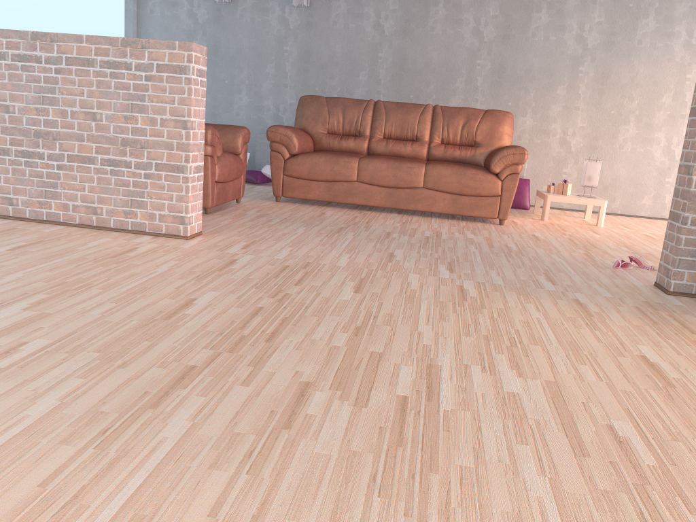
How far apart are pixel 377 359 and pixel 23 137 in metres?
2.67

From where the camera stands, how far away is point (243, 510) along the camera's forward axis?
1098 mm

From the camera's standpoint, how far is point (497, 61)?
20.9 feet

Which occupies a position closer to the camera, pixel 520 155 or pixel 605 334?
pixel 605 334

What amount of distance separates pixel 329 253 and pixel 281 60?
4045mm

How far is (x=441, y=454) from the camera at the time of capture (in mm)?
1350

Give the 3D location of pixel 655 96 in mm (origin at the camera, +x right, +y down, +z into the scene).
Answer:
(3164, -1689, 6201)

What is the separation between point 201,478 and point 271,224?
301 cm

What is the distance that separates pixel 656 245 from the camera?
4667 millimetres

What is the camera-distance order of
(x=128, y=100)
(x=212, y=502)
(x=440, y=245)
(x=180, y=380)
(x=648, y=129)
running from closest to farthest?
(x=212, y=502) → (x=180, y=380) → (x=128, y=100) → (x=440, y=245) → (x=648, y=129)

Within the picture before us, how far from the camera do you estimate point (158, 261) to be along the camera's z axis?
2851 mm

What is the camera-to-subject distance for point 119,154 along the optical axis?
3.35 meters

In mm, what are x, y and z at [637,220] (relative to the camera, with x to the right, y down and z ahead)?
(2978, -415, 6192)

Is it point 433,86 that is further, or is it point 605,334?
point 433,86

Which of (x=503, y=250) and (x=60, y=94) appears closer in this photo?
(x=60, y=94)

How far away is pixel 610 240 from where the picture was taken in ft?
15.3

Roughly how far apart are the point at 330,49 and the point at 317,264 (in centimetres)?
424

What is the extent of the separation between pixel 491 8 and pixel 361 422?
19.2 feet

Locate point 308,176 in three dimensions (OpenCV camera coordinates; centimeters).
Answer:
(-34, -72, 513)

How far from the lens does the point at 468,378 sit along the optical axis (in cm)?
178

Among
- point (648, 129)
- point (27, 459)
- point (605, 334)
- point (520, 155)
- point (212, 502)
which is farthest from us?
point (648, 129)

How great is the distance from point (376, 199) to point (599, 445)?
3793mm

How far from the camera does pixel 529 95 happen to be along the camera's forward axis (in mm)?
6382
